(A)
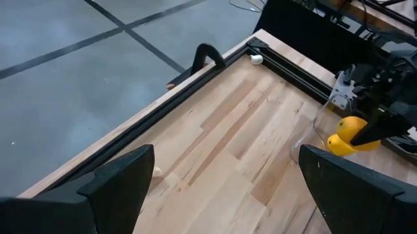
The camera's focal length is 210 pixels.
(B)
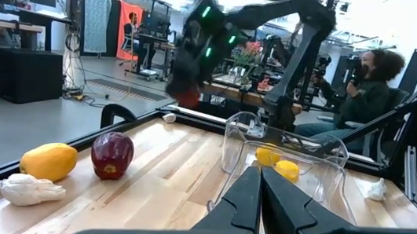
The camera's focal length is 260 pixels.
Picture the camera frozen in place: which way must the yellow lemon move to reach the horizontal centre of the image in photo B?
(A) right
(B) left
(B)
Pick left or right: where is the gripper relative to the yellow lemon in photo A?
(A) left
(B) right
(A)
